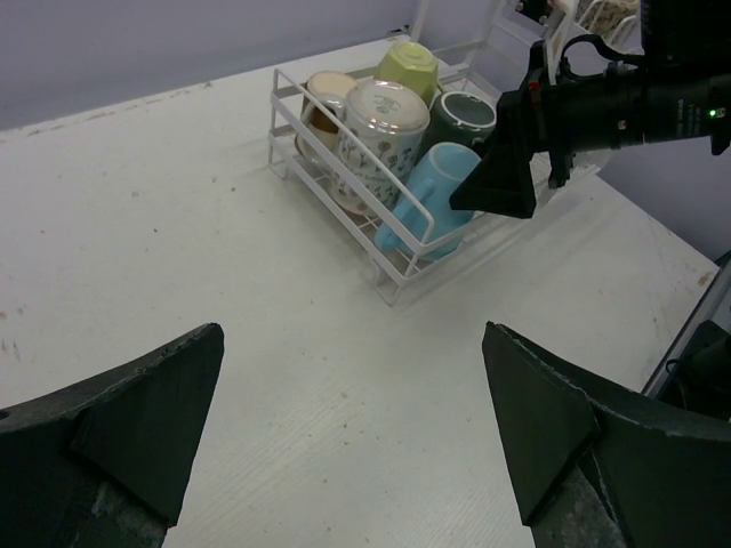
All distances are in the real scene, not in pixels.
what is distance between pixel (473,18) and pixel (513,505)
Roughly is fine.
32 in
what is distance between pixel (171,347) and pixel (418,129)
Roughly is fine.
14 in
what is distance between pixel (396,428) and pixel (689,438)
Roughly is fine.
15 in
